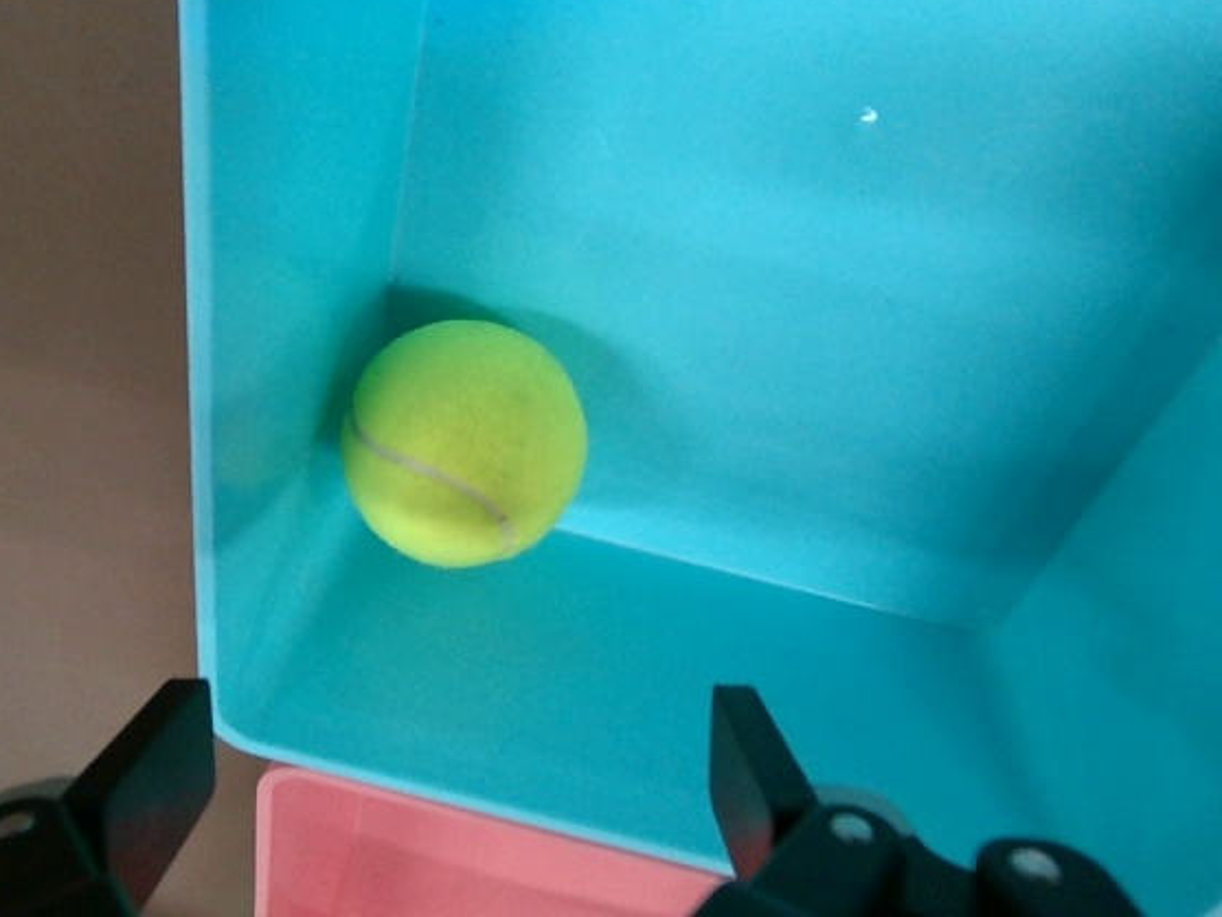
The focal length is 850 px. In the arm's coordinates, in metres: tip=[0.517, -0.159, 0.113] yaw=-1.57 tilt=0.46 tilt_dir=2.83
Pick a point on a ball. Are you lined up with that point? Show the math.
Ball: at (464, 439)
Where the gripper would land: (512, 515)
Error right in the picture: about -0.013 m
Error up in the picture: about 0.020 m
Picture right, in the arm's axes = (cos(yaw), sin(yaw)) = (cos(-1.57), sin(-1.57)) = (0.001, -1.000)
Picture up, in the arm's axes = (-sin(yaw), cos(yaw)) = (1.000, 0.001)
Move = error right * picture right + error up * picture up = -0.013 * (0.001, -1.000) + 0.020 * (1.000, 0.001) = (0.020, 0.013) m
Target = tip + move = (0.517, -0.159) + (0.020, 0.013) = (0.537, -0.146) m
Length of the move = sqrt(0.020^2 + 0.013^2) = 0.024 m
Lined up (within 0.02 m)? 0.024 >= 0.02, so no
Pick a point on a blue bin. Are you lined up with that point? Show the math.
Blue bin: at (834, 159)
Where the gripper would land: (512, 515)
Error right in the picture: about 0.074 m
Error up in the picture: about 0.076 m
Picture right, in the arm's axes = (cos(yaw), sin(yaw)) = (cos(-1.57), sin(-1.57)) = (0.001, -1.000)
Picture up, in the arm's axes = (-sin(yaw), cos(yaw)) = (1.000, 0.001)
Move = error right * picture right + error up * picture up = 0.074 * (0.001, -1.000) + 0.076 * (1.000, 0.001) = (0.076, -0.074) m
Target = tip + move = (0.517, -0.159) + (0.076, -0.074) = (0.593, -0.233) m
Length of the move = sqrt(0.076^2 + (-0.074)^2) = 0.106 m
Lined up (within 0.02 m)? 0.106 >= 0.02, so no
